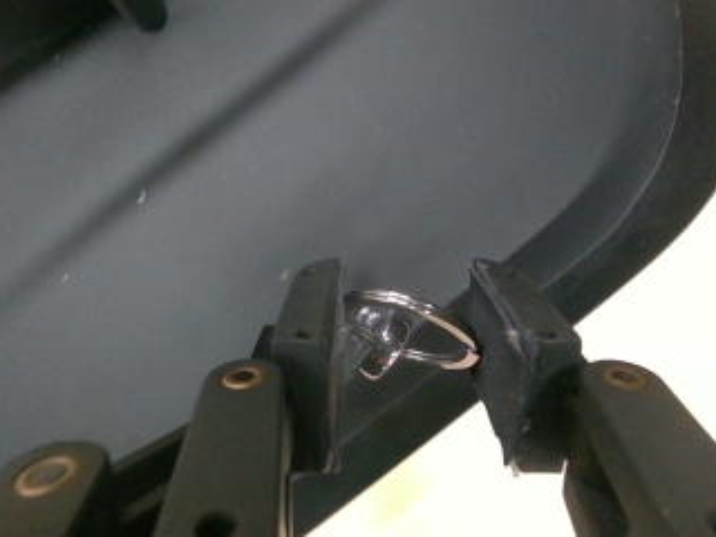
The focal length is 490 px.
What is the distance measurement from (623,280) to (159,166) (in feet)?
0.457

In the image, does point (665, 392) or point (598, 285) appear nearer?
point (665, 392)

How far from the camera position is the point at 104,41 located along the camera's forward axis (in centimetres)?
13.9

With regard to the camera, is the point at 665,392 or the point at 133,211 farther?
the point at 133,211

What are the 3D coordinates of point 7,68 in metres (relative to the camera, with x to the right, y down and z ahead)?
(-0.098, -0.056, 0.136)

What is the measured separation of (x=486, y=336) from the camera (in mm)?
95

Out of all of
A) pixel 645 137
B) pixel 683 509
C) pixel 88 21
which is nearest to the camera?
pixel 683 509

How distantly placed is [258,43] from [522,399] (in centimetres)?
12.4

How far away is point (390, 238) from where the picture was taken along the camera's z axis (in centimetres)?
15.6

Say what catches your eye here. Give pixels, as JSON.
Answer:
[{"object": "small metal ring", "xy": [412, 330]}]

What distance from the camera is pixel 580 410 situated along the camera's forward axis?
0.070m

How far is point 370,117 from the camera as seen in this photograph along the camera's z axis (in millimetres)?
151

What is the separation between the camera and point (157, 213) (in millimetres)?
146

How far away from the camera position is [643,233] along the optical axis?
0.493 ft

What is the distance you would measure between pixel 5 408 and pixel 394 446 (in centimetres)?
11.9

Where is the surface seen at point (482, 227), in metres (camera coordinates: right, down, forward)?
(0.041, -0.014, 0.159)

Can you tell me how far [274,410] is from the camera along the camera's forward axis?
0.209 ft

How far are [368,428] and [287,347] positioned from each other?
9.5 cm
